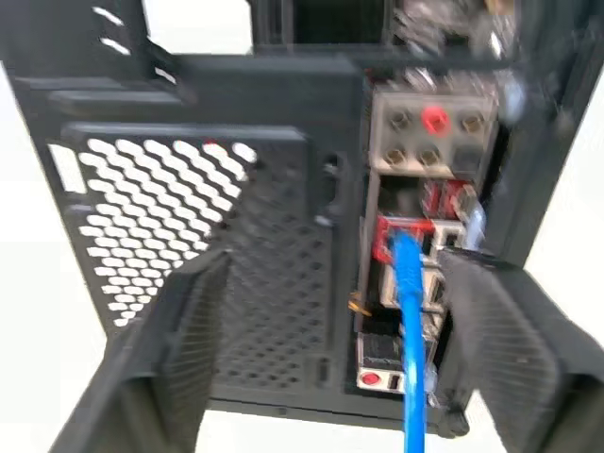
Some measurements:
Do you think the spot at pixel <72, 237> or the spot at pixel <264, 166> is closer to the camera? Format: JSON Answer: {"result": "spot at pixel <264, 166>"}
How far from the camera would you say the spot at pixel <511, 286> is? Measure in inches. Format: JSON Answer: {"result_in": 3}
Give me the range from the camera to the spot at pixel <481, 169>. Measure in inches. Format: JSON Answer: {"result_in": 5}
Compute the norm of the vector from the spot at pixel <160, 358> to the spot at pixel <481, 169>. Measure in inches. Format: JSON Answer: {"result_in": 4}
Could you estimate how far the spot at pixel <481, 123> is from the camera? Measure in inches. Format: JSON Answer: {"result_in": 5}
